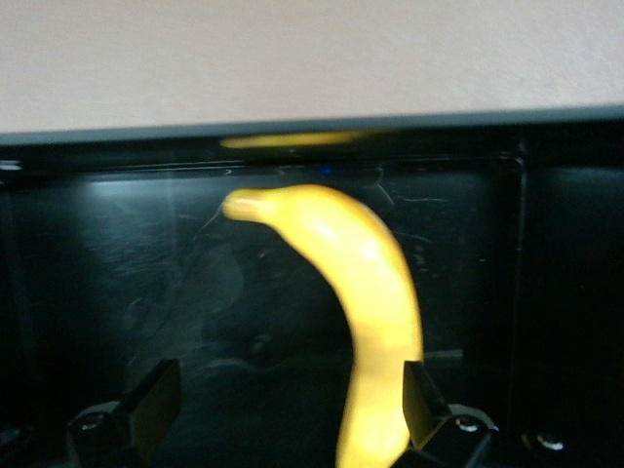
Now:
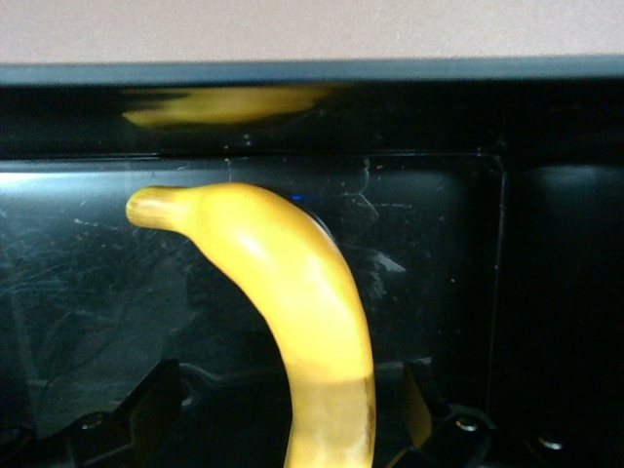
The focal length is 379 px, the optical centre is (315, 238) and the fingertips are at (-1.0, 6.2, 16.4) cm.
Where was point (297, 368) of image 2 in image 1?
[362, 327]
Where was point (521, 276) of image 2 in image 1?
[539, 256]
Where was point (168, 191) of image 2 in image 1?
[258, 192]
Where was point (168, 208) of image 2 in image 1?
[259, 205]
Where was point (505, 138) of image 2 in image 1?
[524, 145]
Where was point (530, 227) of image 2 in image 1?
[547, 216]
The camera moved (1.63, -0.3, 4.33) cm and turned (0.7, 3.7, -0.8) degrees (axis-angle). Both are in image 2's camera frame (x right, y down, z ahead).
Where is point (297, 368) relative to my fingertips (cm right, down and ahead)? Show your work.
Same point in image 1: (362, 327)
Lens distortion: small
With the camera's turn undone = (362, 327) rotated by (-0.7, -3.7, 0.8) degrees = (336, 332)
Disparity in x = 336 - 297 = 39 px
Pixels from centre = 336 - 315 = 21 px
Depth = (focal length · move right - pixels from centre · move ahead) / disparity = (379 · 1.63 - 21 · 4.33) / 39 = (617.77 - 90.93) / 39 = 526.84 / 39 = 13.5 cm
Right of the camera = (x - centre x) · depth / focal length = (297 - 315) · 13.5 / 379 = -0.6 cm
Down from the camera = (y - centre y) · depth / focal length = (368 - 238) · 13.5 / 379 = 4.6 cm
From the fingertips = (right, down, depth) - fingertips = (-0.6, 4.6, 13.5) - (-1.0, 6.2, 16.4) = (0.4, -1.6, -2.9) cm
Between the fingers? no
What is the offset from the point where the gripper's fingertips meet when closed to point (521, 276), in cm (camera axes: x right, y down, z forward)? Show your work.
Same point in image 1: (539, 256)
Lens distortion: small, but there's too little parallax to triangulate reliably
Depth ≈ 15.7 cm
Right of the camera = (x - centre x) · depth / focal length = (521 - 315) · 15.7 / 379 = 8.5 cm
Down from the camera = (y - centre y) · depth / focal length = (276 - 238) · 15.7 / 379 = 1.6 cm
From the fingertips = (right, down, depth) - fingertips = (8.5, 1.6, 15.7) - (-1.0, 6.2, 16.4) = (9.5, -4.6, -0.7) cm
Between the fingers? no
